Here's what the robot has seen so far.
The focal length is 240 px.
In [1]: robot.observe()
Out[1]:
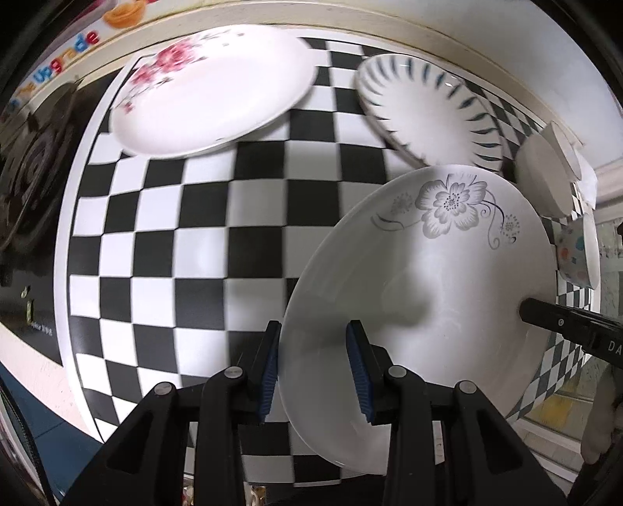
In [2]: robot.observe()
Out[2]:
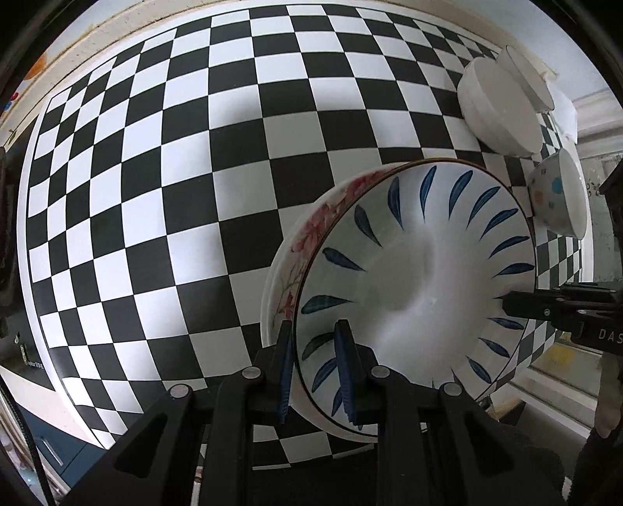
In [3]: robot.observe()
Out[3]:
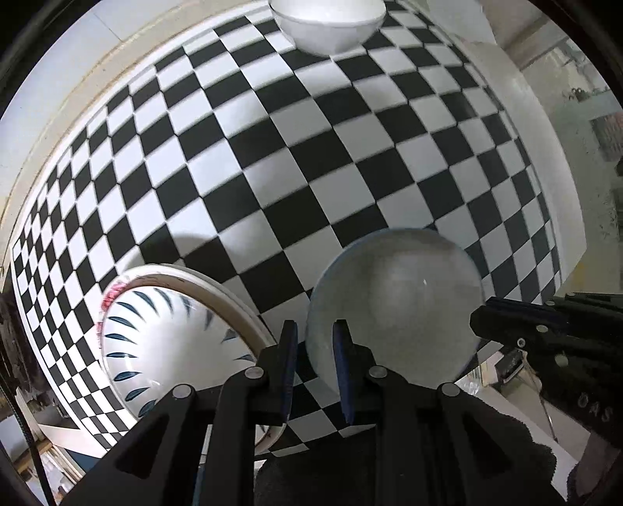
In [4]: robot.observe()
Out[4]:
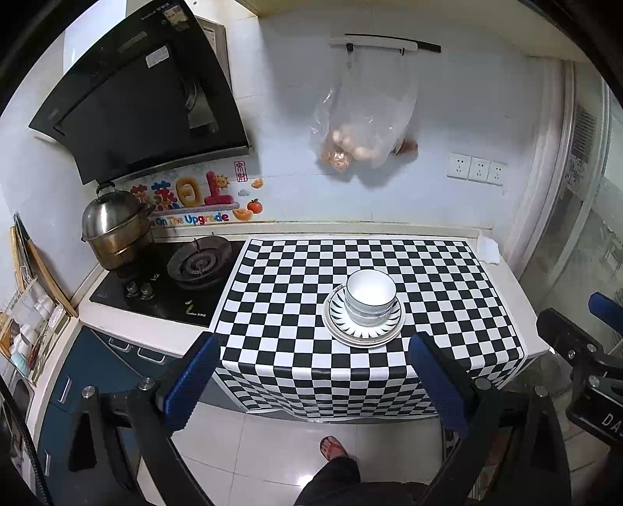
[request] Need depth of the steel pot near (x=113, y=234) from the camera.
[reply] The steel pot near (x=113, y=234) lies at roughly 0.571m from the camera.
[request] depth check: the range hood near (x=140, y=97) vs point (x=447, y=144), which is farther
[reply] Between the range hood near (x=140, y=97) and point (x=447, y=144), the object deeper in the scene is point (x=447, y=144).
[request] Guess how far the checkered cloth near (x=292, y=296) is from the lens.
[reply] In camera coordinates, the checkered cloth near (x=292, y=296) has a depth of 0.614m.
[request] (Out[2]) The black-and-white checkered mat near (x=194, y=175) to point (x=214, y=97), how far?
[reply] From the black-and-white checkered mat near (x=194, y=175) to point (x=214, y=97) it is 0.069m.
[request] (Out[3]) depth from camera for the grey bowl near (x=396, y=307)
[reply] The grey bowl near (x=396, y=307) is at a depth of 0.156m.
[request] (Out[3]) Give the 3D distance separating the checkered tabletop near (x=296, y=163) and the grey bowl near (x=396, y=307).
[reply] The distance from the checkered tabletop near (x=296, y=163) to the grey bowl near (x=396, y=307) is 0.131m.
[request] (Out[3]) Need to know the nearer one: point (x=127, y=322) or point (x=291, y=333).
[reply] The nearer to the camera, of point (x=127, y=322) and point (x=291, y=333), is point (x=291, y=333).
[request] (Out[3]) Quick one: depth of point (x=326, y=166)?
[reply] Relative to the camera, point (x=326, y=166) sits at a depth of 0.175m.
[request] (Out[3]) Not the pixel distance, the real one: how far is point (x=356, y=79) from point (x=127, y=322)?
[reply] Point (x=127, y=322) lies at a distance from point (x=356, y=79) of about 0.300m.
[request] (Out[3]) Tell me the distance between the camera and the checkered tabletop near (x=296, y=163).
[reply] Along the camera's viewing axis, the checkered tabletop near (x=296, y=163) is 0.175m out.
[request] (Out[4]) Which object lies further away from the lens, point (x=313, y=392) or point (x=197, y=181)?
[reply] Seen from the camera, of point (x=313, y=392) and point (x=197, y=181) the further one is point (x=197, y=181).
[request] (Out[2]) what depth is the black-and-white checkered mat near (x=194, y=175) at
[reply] The z-distance from the camera to the black-and-white checkered mat near (x=194, y=175) is 0.143m.
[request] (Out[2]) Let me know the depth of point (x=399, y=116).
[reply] Along the camera's viewing axis, point (x=399, y=116) is 0.162m out.
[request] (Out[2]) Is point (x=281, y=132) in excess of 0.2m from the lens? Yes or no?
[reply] No.
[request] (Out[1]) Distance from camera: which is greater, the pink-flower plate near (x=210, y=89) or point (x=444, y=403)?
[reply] Depth comparison of the pink-flower plate near (x=210, y=89) and point (x=444, y=403): the farther is the pink-flower plate near (x=210, y=89).
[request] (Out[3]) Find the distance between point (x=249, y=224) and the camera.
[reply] Measured from the camera, point (x=249, y=224) is 0.177m away.
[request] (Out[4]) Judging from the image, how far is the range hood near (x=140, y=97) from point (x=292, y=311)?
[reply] distance from the range hood near (x=140, y=97) to point (x=292, y=311) is roughly 0.700m
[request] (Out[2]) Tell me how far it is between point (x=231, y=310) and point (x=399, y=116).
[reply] Going straight from point (x=231, y=310) to point (x=399, y=116) covers 0.200m.
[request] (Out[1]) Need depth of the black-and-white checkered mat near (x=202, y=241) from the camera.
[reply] From where the picture was taken, the black-and-white checkered mat near (x=202, y=241) is about 0.250m away.
